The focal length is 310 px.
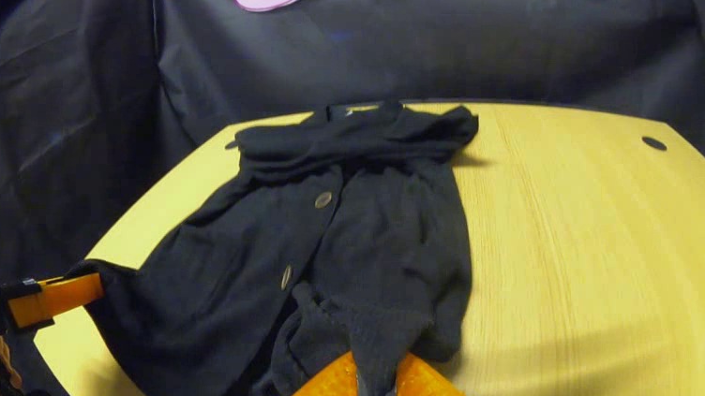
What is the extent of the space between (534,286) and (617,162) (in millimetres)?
301

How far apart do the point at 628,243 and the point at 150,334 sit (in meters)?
0.454

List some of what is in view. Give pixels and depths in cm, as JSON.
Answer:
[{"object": "table", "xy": [621, 255], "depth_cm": 19.5}, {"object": "garment", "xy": [329, 255], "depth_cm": 26.1}]

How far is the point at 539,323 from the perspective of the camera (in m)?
0.170

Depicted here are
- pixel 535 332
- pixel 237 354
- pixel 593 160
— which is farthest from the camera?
pixel 593 160

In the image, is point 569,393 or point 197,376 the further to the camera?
point 197,376

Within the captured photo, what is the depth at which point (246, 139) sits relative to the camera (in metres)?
0.434

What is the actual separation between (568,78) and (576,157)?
0.426 meters

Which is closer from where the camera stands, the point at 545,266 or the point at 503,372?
the point at 503,372

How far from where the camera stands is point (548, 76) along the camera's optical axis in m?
0.594

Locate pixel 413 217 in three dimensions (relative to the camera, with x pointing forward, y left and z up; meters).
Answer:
(0.277, -0.056, -0.019)

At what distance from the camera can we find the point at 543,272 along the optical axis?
207 millimetres

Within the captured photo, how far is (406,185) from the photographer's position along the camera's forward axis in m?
0.330

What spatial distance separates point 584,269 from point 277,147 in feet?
1.254

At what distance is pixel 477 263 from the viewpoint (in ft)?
0.762

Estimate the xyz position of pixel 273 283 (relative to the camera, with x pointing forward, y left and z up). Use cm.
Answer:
(24.5, 6.8, -7.9)

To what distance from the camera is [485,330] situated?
178 mm

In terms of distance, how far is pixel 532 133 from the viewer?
1.370 feet
